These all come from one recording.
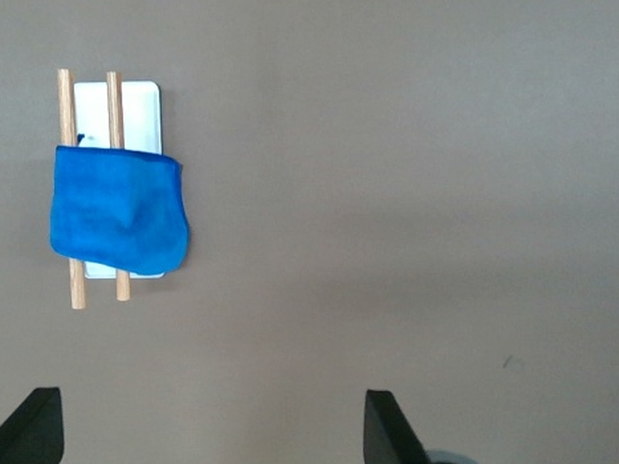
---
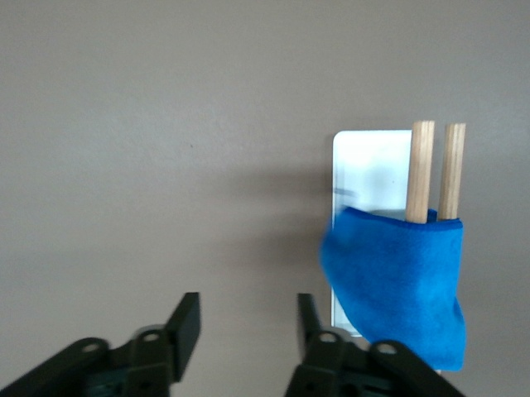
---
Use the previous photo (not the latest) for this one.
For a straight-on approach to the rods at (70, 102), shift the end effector 161 millimeters to the left and 154 millimeters up.
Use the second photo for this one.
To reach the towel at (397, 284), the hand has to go right.
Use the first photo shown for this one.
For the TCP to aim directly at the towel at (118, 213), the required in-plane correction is 123 millimeters to the left and 44 millimeters up.
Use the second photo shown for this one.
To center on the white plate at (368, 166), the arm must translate right.
